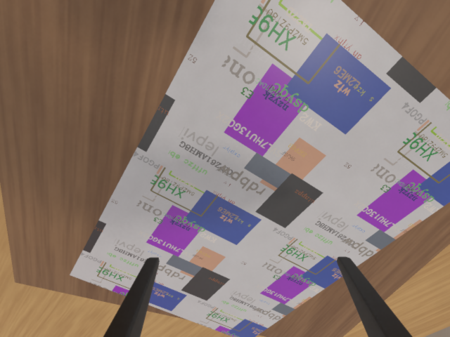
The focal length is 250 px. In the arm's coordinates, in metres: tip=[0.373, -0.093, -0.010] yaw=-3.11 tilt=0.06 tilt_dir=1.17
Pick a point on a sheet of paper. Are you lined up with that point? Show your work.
Sheet of paper: at (273, 166)
Where the gripper would land: (243, 190)
Gap right in the picture ≈ 0.020 m
Gap up in the picture ≈ 0.020 m
Picture right, in the arm's axes = (cos(yaw), sin(yaw)) = (cos(-3.11), sin(-3.11)) = (-1.000, -0.032)
Picture up, in the arm's axes = (-sin(yaw), cos(yaw)) = (0.032, -1.000)
Move = gap right * picture right + gap up * picture up = 0.020 * (-1.000, -0.032) + 0.020 * (0.032, -1.000) = (-0.019, -0.021) m
Target = tip + move = (0.373, -0.093) + (-0.019, -0.021) = (0.354, -0.114) m
Distance to move = sqrt((-0.019)^2 + (-0.021)^2) = 0.028 m
Lined up (within 0.02 m)? 0.028 >= 0.02, so no
